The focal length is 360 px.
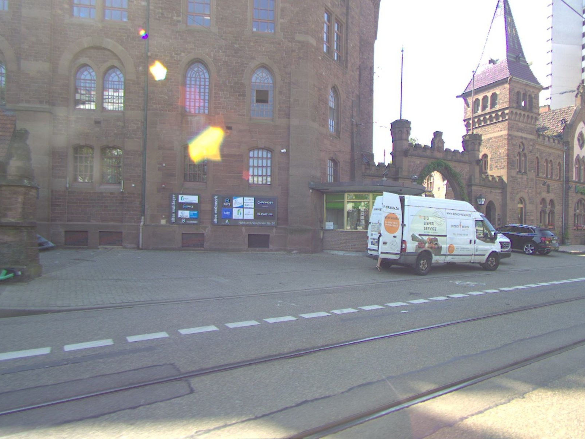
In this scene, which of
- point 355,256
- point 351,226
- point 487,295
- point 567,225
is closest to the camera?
point 487,295

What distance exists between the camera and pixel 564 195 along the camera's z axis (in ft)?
104

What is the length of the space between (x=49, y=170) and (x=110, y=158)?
2.56m

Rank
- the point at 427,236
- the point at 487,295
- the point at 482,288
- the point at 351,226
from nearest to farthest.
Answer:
the point at 487,295 < the point at 482,288 < the point at 427,236 < the point at 351,226

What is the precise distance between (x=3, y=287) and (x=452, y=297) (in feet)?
30.4

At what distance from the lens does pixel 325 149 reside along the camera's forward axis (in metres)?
18.7

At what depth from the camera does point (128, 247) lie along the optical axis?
15.6m

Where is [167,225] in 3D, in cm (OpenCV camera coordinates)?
(-563, 25, 1606)

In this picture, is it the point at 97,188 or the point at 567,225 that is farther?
the point at 567,225

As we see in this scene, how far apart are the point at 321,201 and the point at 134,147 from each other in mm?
8933

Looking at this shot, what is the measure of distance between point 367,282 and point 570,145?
3247 cm

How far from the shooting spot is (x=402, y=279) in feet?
34.5

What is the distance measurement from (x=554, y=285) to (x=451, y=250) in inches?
134

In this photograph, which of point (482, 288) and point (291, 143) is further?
point (291, 143)

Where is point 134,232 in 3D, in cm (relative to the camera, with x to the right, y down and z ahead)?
(-715, 55, 1604)

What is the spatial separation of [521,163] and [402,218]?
2189 centimetres

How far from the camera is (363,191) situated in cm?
1654

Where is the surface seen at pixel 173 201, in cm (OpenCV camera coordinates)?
(-538, -78, 1609)

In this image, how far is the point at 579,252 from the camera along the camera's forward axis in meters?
22.0

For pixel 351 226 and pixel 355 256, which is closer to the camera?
pixel 355 256

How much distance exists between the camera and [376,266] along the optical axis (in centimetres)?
1233

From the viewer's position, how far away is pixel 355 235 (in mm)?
16516

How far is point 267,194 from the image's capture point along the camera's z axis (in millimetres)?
16738
